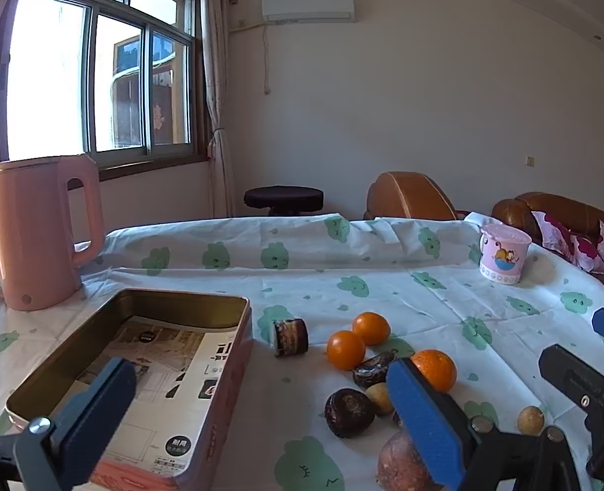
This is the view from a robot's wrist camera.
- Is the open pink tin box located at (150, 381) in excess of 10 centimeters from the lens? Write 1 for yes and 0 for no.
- 1
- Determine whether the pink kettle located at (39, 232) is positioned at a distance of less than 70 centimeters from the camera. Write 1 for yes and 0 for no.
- 1
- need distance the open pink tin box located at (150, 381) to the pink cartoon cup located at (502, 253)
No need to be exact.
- 53 centimeters
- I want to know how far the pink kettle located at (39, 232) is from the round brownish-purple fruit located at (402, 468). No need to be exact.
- 47 centimeters
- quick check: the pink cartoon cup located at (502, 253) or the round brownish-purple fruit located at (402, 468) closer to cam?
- the round brownish-purple fruit
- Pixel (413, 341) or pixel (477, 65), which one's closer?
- pixel (413, 341)
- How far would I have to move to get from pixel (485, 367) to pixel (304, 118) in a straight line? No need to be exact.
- 251 centimeters
